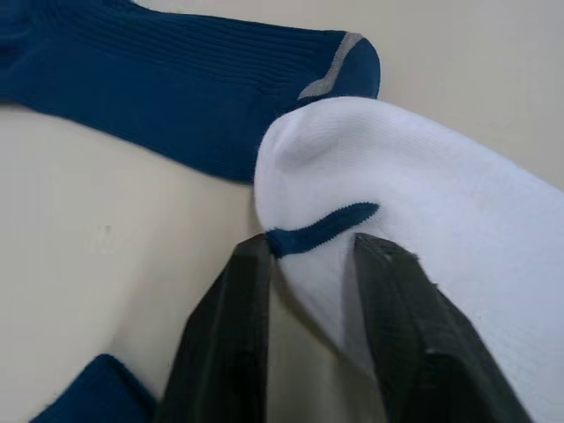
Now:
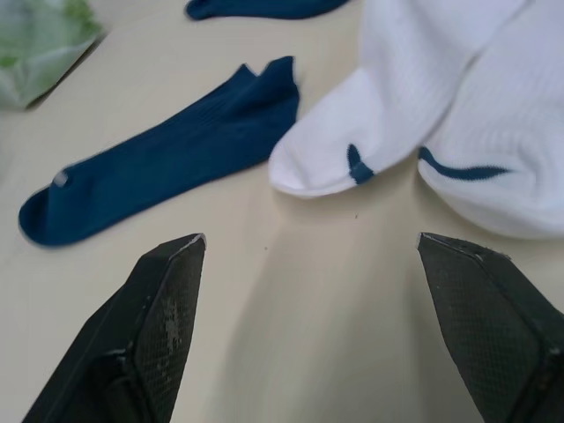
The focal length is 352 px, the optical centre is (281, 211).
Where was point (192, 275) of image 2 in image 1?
on the gripper
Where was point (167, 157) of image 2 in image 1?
out of view
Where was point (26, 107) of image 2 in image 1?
out of view
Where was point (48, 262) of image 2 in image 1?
out of view
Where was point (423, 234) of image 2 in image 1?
on the gripper
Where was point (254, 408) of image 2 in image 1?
out of view
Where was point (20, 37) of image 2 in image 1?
out of view
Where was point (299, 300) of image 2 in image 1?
out of view
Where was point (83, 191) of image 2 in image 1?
out of view
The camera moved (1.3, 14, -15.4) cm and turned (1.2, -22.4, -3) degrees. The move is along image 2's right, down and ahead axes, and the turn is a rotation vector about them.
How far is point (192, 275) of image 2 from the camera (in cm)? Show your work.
In image 1: it moves with the camera, so can't triangulate
Estimated depth ≈ 9.1 cm
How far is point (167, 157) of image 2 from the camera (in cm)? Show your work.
In image 1: out of view, so can't triangulate
Estimated depth ≈ 23.1 cm
